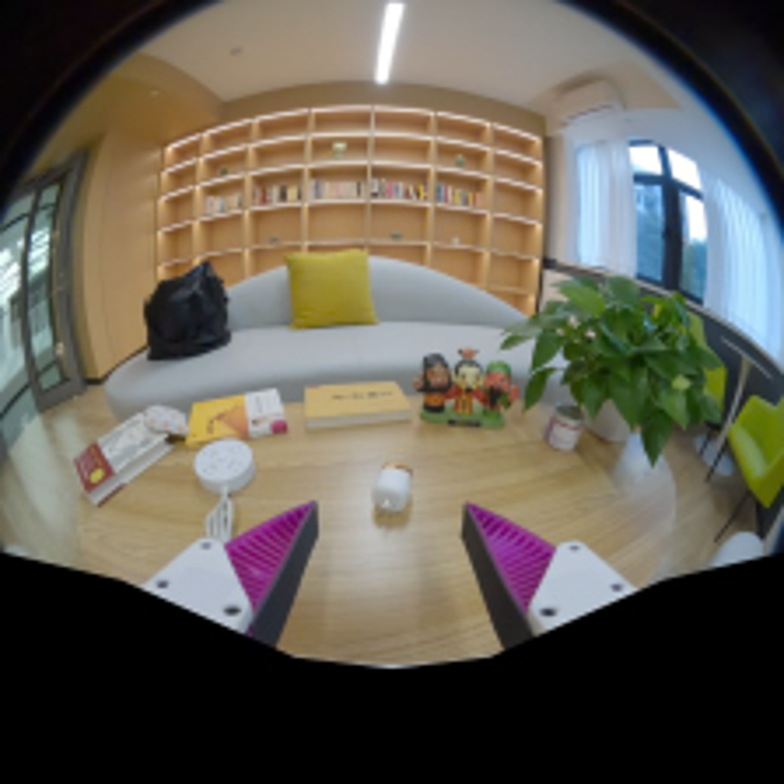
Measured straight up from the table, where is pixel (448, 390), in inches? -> 2.1 inches
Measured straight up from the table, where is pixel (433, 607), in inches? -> 0.0 inches
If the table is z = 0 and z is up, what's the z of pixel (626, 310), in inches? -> 10.7 inches
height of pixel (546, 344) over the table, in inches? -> 7.2 inches
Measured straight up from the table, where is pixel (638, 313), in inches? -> 10.8 inches
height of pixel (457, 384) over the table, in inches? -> 2.7 inches
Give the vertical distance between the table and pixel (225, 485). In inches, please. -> 0.8 inches
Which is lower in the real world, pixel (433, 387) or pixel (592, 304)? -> Pixel (433, 387)
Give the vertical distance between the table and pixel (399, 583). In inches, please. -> 0.0 inches
